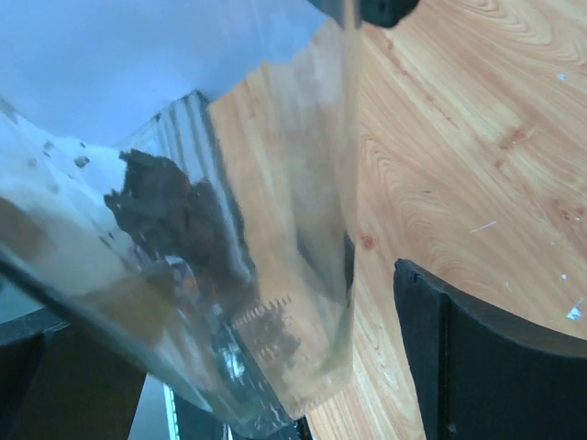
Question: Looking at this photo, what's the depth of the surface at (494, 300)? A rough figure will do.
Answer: Looks like 31 centimetres.

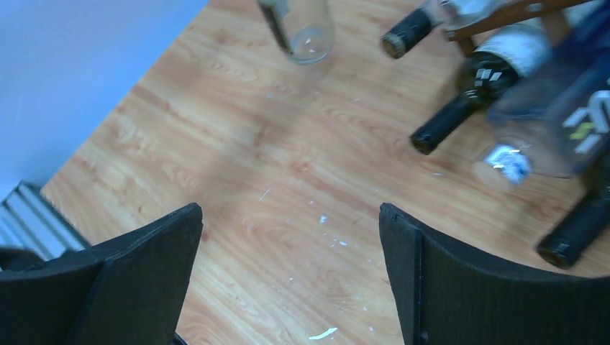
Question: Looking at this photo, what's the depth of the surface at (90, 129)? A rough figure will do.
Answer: Looks like 64 centimetres.

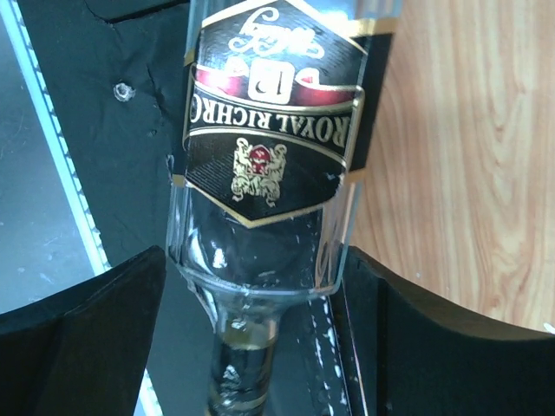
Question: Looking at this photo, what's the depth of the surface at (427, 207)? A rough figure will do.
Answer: Looks like 18 centimetres.

